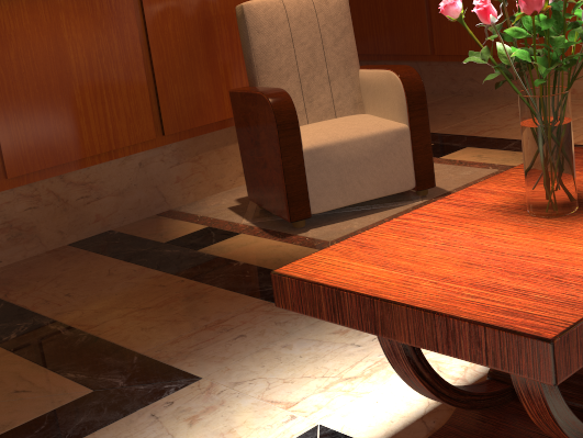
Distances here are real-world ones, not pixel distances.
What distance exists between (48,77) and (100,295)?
1.09m

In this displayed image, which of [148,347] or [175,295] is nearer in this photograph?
[148,347]

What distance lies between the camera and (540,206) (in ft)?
7.23

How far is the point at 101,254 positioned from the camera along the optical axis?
4288 mm

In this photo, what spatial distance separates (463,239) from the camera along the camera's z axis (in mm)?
2148

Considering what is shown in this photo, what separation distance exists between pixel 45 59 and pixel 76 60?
146 millimetres

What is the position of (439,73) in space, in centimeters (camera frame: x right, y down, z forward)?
(107, -105, 691)

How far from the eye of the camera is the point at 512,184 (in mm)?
2511

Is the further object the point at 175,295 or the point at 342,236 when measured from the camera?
the point at 342,236

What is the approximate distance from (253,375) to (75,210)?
1890mm

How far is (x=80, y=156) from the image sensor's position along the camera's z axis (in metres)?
4.44

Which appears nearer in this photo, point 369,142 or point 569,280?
point 569,280

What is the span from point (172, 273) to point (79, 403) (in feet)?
3.46

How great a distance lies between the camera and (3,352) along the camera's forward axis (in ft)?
11.0

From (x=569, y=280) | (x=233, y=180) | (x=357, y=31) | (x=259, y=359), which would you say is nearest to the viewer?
(x=569, y=280)

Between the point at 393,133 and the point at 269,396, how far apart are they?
1840 mm

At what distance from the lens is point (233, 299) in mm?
3532

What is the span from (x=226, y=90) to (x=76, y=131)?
853 mm

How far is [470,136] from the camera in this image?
550cm

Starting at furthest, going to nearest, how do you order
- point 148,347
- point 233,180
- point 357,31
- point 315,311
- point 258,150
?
point 357,31 > point 233,180 > point 258,150 > point 148,347 > point 315,311

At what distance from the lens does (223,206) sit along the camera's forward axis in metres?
4.76

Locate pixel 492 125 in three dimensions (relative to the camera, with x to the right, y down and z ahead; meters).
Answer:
(1.20, -0.55, 5.70)

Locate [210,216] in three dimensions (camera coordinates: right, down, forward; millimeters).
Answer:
(-378, -13, 4622)
